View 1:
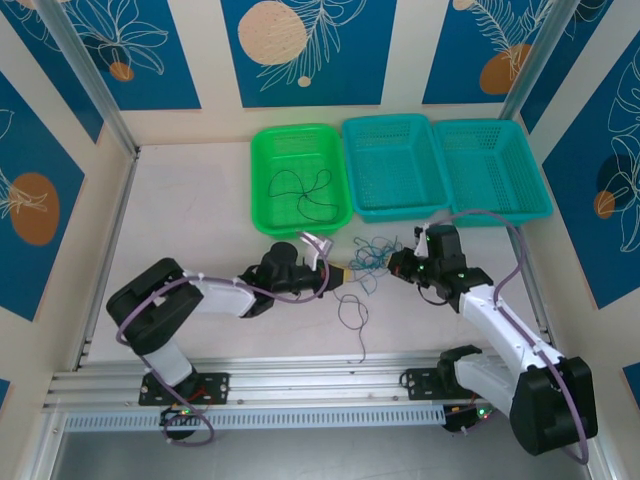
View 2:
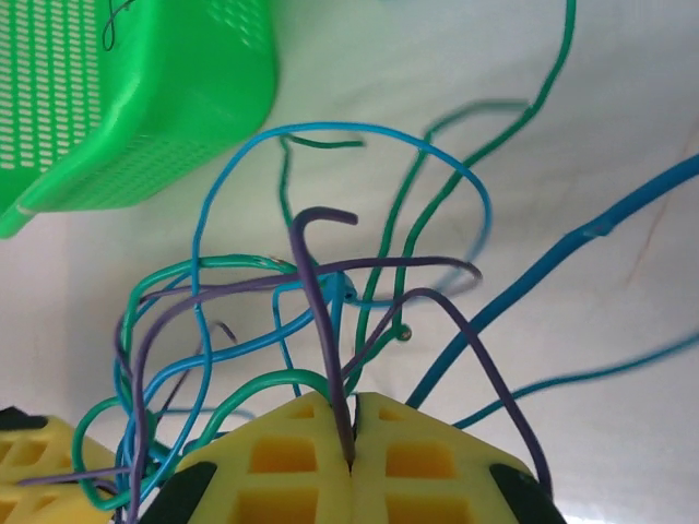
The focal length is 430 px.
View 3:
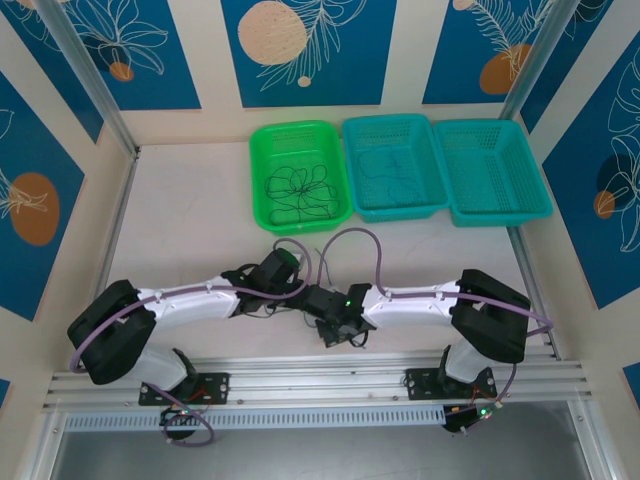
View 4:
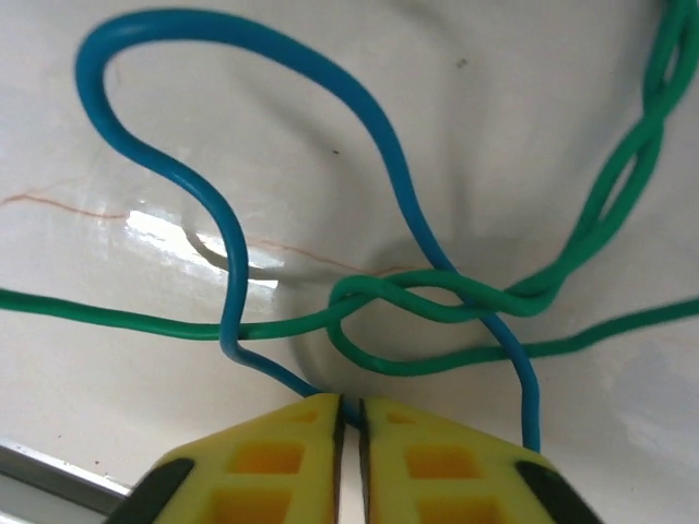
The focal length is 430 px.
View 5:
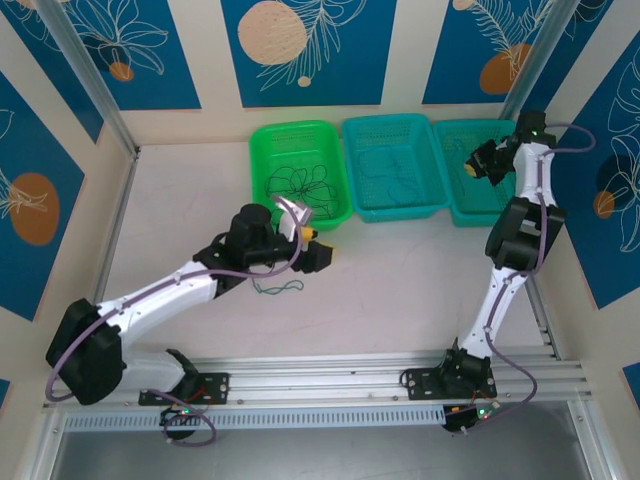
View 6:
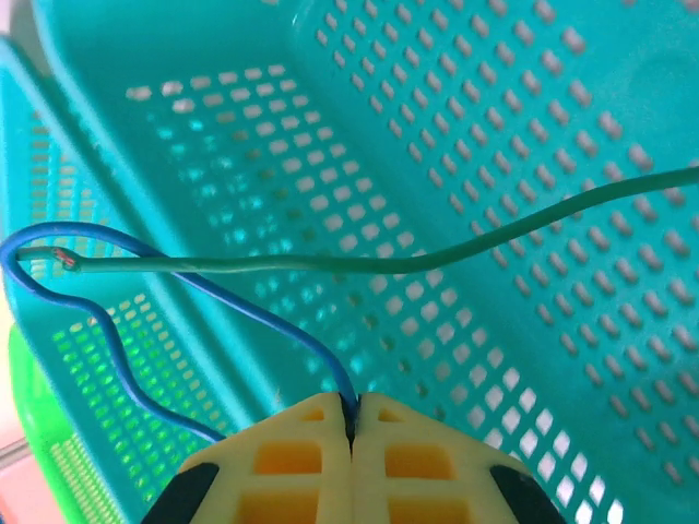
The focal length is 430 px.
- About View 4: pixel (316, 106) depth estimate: 3.1 in.
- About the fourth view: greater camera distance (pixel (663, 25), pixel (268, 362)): Pixel (268, 362).
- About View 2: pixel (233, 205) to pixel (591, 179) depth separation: 4.9 in.
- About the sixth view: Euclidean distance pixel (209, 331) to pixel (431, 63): 5.5 in.
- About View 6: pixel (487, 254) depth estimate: 7.4 in.
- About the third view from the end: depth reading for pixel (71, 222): 3.5 in.
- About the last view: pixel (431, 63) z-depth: 7.1 in.
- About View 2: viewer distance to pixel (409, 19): 8.0 in.
